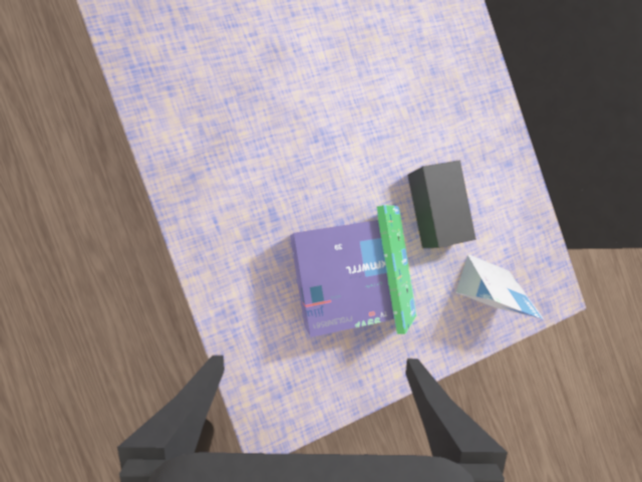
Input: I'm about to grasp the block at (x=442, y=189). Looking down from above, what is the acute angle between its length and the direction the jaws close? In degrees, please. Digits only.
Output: 77
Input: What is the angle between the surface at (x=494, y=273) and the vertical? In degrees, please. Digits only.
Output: 37
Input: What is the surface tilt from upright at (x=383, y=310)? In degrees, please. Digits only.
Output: 90
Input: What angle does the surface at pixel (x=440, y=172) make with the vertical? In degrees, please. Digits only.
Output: 90
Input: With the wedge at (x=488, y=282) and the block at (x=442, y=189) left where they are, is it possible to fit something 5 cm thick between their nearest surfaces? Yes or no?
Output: no
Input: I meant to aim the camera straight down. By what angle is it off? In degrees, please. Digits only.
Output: 11
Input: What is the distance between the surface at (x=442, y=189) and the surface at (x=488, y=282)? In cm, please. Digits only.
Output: 13
